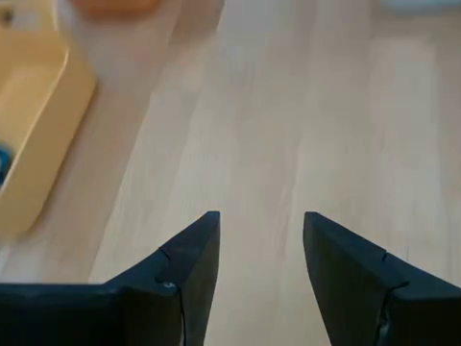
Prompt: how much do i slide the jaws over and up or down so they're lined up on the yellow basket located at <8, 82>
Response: Move 9.8 inches to the left and 1.5 inches up to align with the yellow basket located at <8, 82>.

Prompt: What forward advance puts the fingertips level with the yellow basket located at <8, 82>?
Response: 9.8 inches from the fingertips.

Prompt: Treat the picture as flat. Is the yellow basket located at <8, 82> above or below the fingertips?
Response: In the picture, the yellow basket located at <8, 82> is above the fingertips.

